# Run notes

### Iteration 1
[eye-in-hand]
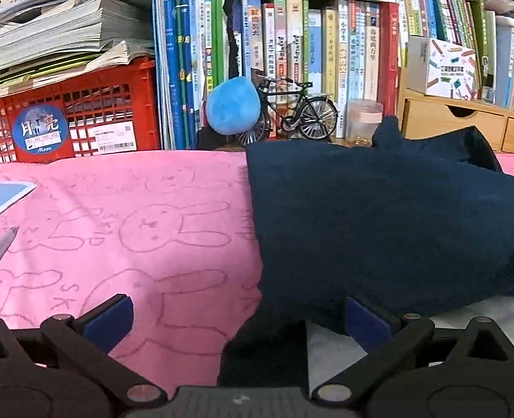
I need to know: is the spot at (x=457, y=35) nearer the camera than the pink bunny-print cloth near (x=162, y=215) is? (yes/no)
no
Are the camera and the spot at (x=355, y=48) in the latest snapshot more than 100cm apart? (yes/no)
no

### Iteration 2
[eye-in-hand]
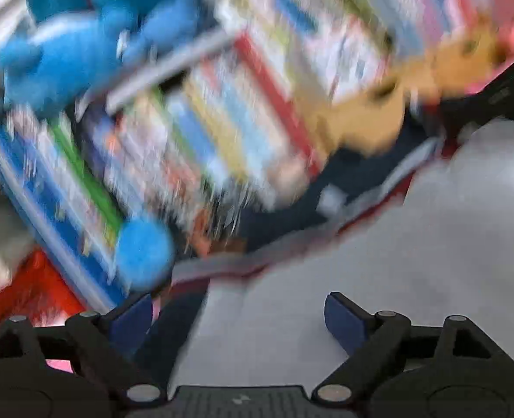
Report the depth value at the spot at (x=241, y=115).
40.9cm
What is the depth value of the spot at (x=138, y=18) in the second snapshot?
35.6cm
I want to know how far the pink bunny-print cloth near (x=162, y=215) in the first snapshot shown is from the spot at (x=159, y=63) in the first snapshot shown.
21.9cm
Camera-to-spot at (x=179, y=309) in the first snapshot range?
19.1cm
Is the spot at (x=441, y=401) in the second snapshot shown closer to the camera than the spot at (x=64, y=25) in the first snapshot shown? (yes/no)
yes
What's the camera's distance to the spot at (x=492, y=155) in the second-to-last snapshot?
31.8cm
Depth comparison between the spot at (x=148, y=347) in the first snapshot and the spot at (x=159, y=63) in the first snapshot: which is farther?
the spot at (x=159, y=63) in the first snapshot
